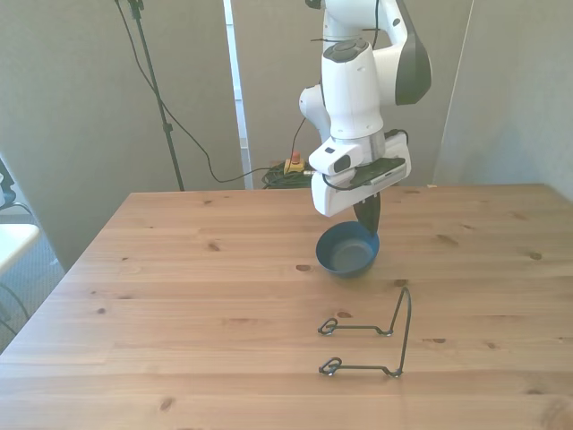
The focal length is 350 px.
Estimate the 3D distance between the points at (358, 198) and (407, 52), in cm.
24.6
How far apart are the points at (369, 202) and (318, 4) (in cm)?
53.0
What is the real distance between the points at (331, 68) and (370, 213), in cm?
27.3
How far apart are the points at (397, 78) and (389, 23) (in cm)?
14.1
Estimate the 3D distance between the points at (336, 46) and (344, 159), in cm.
16.8
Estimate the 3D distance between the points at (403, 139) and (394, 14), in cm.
21.8
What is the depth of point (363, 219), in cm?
65.5
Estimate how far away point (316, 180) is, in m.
0.586
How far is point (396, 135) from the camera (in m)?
0.625
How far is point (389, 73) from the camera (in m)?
0.564
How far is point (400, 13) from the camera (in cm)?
61.4
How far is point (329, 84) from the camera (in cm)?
51.9
